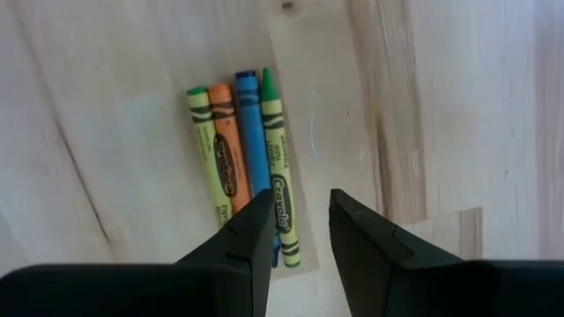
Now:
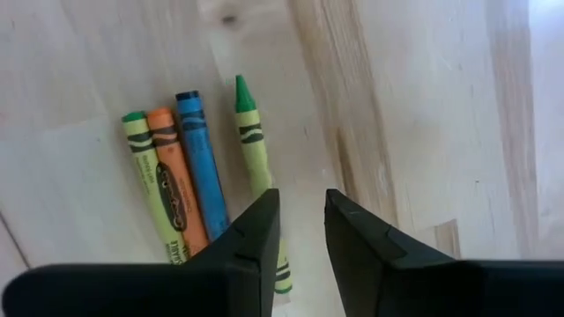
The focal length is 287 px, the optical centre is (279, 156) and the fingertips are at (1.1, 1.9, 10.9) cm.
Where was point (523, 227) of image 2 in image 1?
[547, 221]
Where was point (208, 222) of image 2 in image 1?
[254, 190]
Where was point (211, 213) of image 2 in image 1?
[257, 182]
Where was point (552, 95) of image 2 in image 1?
out of view
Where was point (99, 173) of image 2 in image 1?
[162, 140]
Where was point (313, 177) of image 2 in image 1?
[351, 156]
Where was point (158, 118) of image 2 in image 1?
[218, 93]
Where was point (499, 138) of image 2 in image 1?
[533, 132]
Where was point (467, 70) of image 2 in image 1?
[509, 64]
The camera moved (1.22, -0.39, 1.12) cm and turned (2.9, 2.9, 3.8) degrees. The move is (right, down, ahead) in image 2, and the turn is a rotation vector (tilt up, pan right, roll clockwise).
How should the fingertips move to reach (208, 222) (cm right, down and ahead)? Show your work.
In image 1: (254, 190)
Lens distortion: small
Without the rotation = (254, 190) rotated by (-2.9, -2.9, -3.8) degrees = (242, 207)
Parallax in x = 242 - 208 = 34 px
Pixels from centre = 242 - 279 = -37 px
Depth = (focal length · move right - pixels from centre · move ahead) / parallax = (287 · 1.22 - (-37) · 1.12) / 34 = (350.14 - (-41.44)) / 34 = 391.58 / 34 = 11.5 cm
Right of the camera = (x - centre x) · depth / focal length = (208 - 279) · 11.5 / 287 = -2.8 cm
Down from the camera = (y - centre y) · depth / focal length = (222 - 156) · 11.5 / 287 = 2.6 cm
Offset = (right, down, depth) - fingertips = (-2.8, 2.6, 11.5) - (1.1, 1.9, 10.9) = (-3.9, 0.7, 0.6) cm
Between the fingers? maybe
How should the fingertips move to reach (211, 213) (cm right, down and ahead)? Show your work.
In image 1: (257, 182)
Lens distortion: small
Without the rotation = (257, 182) rotated by (-2.9, -2.9, -3.8) degrees = (244, 199)
Parallax in x = 244 - 211 = 33 px
Pixels from centre = 244 - 279 = -35 px
Depth = (focal length · move right - pixels from centre · move ahead) / parallax = (287 · 1.22 - (-35) · 1.12) / 33 = (350.14 - (-39.2)) / 33 = 389.34 / 33 = 11.8 cm
Right of the camera = (x - centre x) · depth / focal length = (211 - 279) · 11.8 / 287 = -2.8 cm
Down from the camera = (y - centre y) · depth / focal length = (213 - 156) · 11.8 / 287 = 2.3 cm
Offset = (right, down, depth) - fingertips = (-2.8, 2.3, 11.8) - (1.1, 1.9, 10.9) = (-3.9, 0.4, 0.9) cm
Between the fingers? maybe
